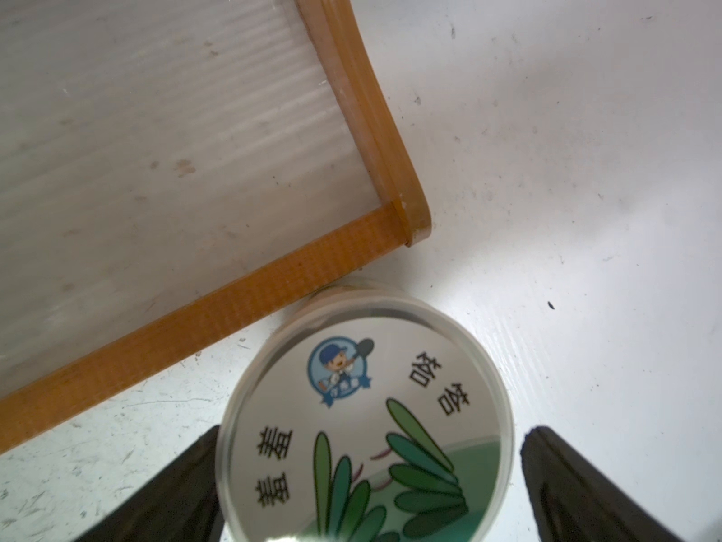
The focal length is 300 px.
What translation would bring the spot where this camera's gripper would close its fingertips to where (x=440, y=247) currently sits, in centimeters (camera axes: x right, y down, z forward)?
(3.8, -6.3, 7.2)

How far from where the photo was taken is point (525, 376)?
0.575ft

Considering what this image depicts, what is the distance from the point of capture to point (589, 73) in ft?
0.553

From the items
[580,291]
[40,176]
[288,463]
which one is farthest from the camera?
[580,291]

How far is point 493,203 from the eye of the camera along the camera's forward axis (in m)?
0.168

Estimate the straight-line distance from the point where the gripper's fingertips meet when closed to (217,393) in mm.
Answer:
106

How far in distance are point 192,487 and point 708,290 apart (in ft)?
0.956

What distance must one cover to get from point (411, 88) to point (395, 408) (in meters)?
0.151

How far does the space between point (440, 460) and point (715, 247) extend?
23.9cm

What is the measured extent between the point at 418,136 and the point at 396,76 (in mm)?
31

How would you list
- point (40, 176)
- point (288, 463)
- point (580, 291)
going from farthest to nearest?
point (580, 291), point (40, 176), point (288, 463)

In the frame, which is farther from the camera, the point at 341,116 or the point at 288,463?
the point at 341,116

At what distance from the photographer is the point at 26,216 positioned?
0.153 meters

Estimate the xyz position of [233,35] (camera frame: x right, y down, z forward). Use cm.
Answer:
(-6.2, -10.9, 15.4)

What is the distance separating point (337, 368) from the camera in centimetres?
8.1

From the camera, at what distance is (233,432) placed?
0.265 ft

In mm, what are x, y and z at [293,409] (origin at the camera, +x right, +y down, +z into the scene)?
(-17, 34, 80)

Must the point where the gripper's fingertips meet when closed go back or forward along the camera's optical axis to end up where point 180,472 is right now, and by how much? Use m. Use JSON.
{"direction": "back", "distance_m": 0.018}

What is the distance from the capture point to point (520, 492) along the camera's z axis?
0.179m

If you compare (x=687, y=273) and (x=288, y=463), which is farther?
(x=687, y=273)

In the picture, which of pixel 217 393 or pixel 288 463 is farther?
pixel 217 393

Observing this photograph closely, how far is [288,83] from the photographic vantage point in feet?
0.515

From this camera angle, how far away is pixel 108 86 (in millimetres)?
152

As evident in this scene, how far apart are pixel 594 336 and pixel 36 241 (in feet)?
0.991

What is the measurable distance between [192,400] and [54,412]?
0.050 m

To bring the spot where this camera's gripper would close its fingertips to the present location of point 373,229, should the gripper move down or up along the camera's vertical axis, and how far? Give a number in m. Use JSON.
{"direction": "up", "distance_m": 0.068}

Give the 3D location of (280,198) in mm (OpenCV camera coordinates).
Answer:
(-41, -35, 160)
